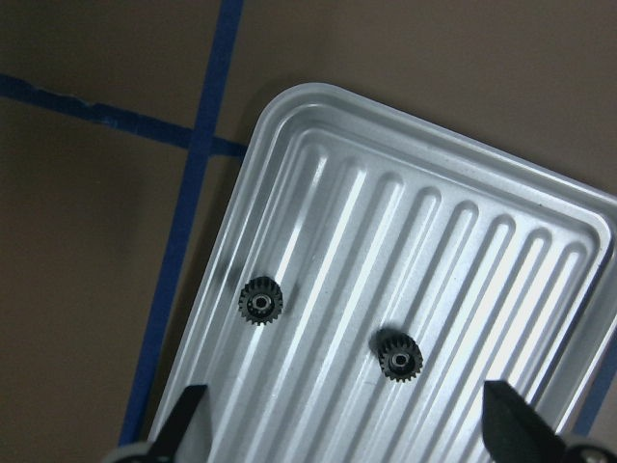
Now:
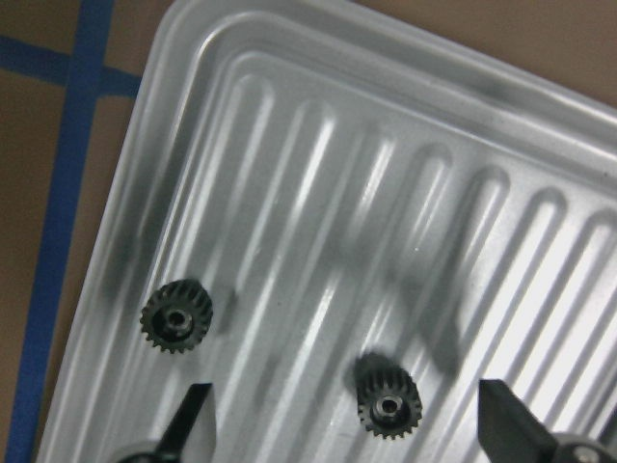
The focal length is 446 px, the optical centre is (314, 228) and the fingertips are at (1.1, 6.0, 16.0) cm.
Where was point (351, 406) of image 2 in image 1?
[373, 362]
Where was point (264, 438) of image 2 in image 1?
[314, 386]
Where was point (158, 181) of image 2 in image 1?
[251, 211]
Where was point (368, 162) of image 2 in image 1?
[387, 198]
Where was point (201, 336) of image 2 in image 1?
[278, 313]
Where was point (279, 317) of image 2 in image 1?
[326, 302]
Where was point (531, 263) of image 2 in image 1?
[493, 264]
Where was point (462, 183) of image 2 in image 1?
[448, 212]
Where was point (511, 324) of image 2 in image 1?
[480, 304]
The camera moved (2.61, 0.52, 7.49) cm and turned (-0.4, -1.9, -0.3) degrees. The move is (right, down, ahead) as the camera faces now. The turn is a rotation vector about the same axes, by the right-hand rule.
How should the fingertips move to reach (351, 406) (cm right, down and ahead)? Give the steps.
Match in image 1: (373, 362)
Lens distortion: small
With the camera's turn undone = (373, 362) rotated by (0.4, 1.9, 0.3) degrees = (387, 360)
Parallax in y = 360 - 406 = -46 px
Pixels from centre = 360 - 228 = 132 px
Depth = (focal length * move down - pixels from centre * move ahead) / parallax = (446 * 0.52 - 132 * 7.49) / (-46) = (231.92 - 988.68) / (-46) = -756.76 / (-46) = 16.5 cm
Right of the camera = (x - centre x) * depth / focal length = (351 - 314) * 16.5 / 446 = 1.4 cm
Down from the camera = (y - centre y) * depth / focal length = (406 - 228) * 16.5 / 446 = 6.6 cm
From the fingertips = (right, down, depth) - fingertips = (1.4, 6.6, 16.5) - (1.1, 6.0, 16.0) = (0.3, 0.6, 0.5) cm
Between the fingers? yes
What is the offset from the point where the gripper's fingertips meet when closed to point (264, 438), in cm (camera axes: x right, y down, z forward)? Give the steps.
Match in image 1: (314, 386)
Lens distortion: small
With the camera's turn undone = (314, 386) rotated by (0.4, 1.9, 0.3) degrees = (328, 383)
Parallax in x = 328 - 264 = 64 px
Pixels from centre = 328 - 314 = 14 px
Depth = (focal length * move right - pixels from centre * move ahead) / parallax = (446 * 2.61 - 14 * 7.49) / 64 = (1164.06 - 104.86) / 64 = 1059.2 / 64 = 16.6 cm
Right of the camera = (x - centre x) * depth / focal length = (264 - 314) * 16.6 / 446 = -1.9 cm
Down from the camera = (y - centre y) * depth / focal length = (438 - 228) * 16.6 / 446 = 7.8 cm
From the fingertips = (right, down, depth) - fingertips = (-1.9, 7.8, 16.6) - (1.1, 6.0, 16.0) = (-3.0, 1.8, 0.6) cm
Between the fingers? no
